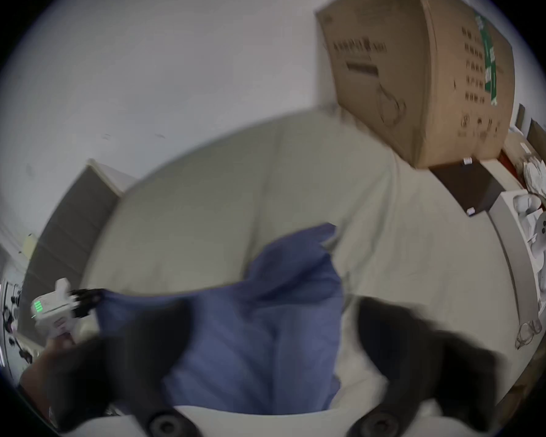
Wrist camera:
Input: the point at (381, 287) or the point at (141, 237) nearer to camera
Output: point at (381, 287)
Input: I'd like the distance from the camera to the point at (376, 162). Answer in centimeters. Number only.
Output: 36.9
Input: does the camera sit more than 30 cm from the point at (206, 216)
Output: Yes
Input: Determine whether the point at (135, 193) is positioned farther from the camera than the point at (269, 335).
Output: Yes
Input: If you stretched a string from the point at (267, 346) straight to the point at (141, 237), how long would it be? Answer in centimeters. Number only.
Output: 51.5
